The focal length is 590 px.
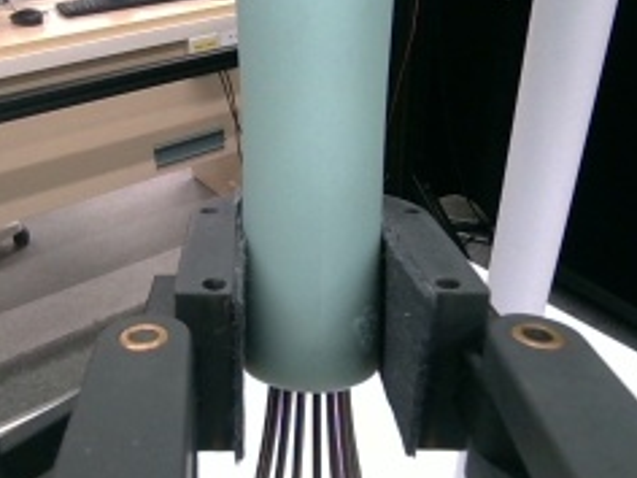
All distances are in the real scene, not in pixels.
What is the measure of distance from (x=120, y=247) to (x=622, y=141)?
1.331 m

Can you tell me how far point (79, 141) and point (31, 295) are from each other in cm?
50.4

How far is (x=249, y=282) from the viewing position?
9.4 centimetres

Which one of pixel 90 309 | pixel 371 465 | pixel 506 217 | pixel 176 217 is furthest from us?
pixel 176 217

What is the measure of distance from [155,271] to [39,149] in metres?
0.508

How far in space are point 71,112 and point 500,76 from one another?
3.297 feet

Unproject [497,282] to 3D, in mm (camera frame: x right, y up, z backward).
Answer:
(56, -13, -194)

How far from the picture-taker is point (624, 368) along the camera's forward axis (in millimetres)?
531

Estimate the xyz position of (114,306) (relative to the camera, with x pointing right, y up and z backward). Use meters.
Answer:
(-0.545, -0.181, -1.518)

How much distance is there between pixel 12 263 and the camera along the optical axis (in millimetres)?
1673

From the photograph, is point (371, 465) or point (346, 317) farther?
point (371, 465)

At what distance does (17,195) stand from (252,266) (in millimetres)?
1380

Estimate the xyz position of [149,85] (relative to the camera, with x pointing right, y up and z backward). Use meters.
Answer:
(-0.315, 0.287, -1.052)

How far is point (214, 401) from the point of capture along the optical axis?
80 mm

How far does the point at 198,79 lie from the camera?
4.759ft

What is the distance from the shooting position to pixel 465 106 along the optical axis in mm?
1526

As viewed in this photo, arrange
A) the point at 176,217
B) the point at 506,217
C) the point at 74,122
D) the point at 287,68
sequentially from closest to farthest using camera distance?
1. the point at 287,68
2. the point at 506,217
3. the point at 74,122
4. the point at 176,217

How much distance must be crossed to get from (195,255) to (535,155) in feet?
0.385

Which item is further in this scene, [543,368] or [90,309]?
[90,309]

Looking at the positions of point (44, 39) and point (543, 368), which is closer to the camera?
point (543, 368)

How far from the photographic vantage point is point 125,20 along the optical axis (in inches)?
51.18

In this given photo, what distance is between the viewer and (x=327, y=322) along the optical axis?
93 mm

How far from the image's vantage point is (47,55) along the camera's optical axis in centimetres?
114.4
